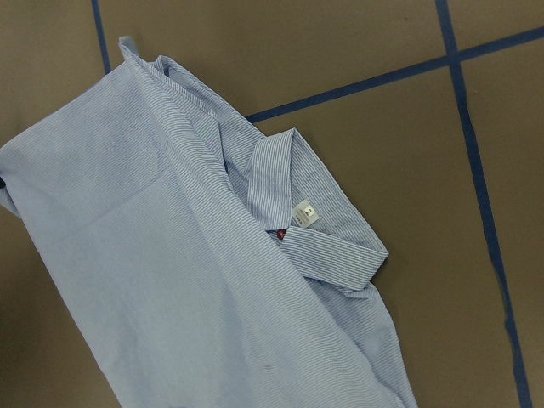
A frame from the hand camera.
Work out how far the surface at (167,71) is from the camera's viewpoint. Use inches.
17.8
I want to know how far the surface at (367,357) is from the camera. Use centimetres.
39.7
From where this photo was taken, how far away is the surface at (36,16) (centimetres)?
54.7
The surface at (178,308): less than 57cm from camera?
Yes
